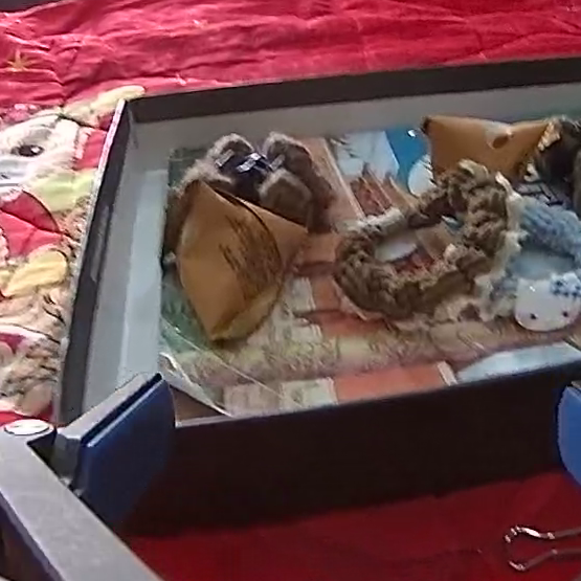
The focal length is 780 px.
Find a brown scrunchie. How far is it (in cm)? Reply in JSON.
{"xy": [467, 193], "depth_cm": 28.2}
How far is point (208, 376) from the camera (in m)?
0.24
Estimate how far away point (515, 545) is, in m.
0.19
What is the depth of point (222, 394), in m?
0.23
